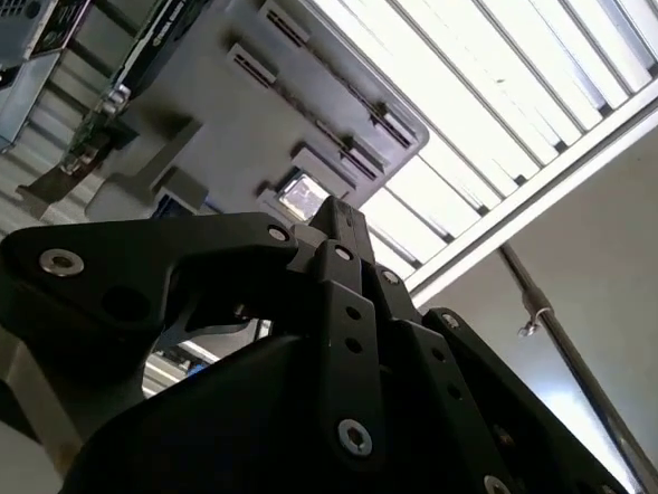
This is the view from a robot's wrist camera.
What is the distance between the camera and the spot at pixel [285, 39]? In inches, please. Answer in a sentence. The z-distance from the camera to the spot at pixel [285, 39] is 11.7 in.
Please estimate how far the spot at pixel [533, 70] lies from the spot at pixel [57, 53]. In inches, please. Answer in a sentence. Measured in 3D, the distance from the spot at pixel [533, 70] to the spot at pixel [57, 53] is 13.9 in.
Camera-to-spot at pixel [344, 239] range? In inches, please. Answer in a sentence. The spot at pixel [344, 239] appears at a camera distance of 5.3 in.
Give me the range from the camera to the spot at pixel [522, 73]. In inches, please. Answer in a sentence. In this image, the depth of the spot at pixel [522, 73] is roughly 13.0 in.
